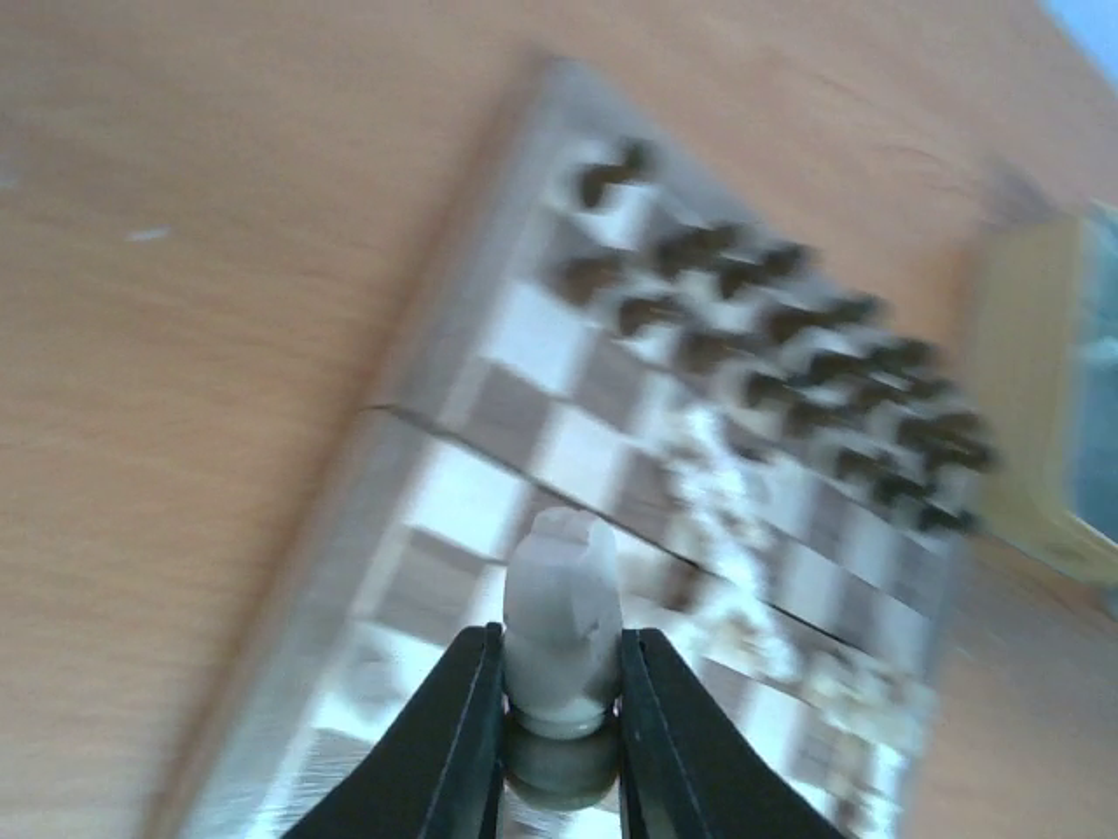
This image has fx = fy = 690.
Q1. How far does the pawn seen at (631, 166) lie from the point of view of this shot? Report lengths in mm. Tell me briefly.
A1. 215 mm from the camera.

Q2. Give me the range from the camera to the dark square seen at (428, 595). Report lengths in mm. Tell me briefly.
A2. It's roughly 201 mm from the lens.

Q3. What would you say the width of the dark square seen at (428, 595) is? Report lengths in mm. Tell me briefly.
A3. About 24 mm.

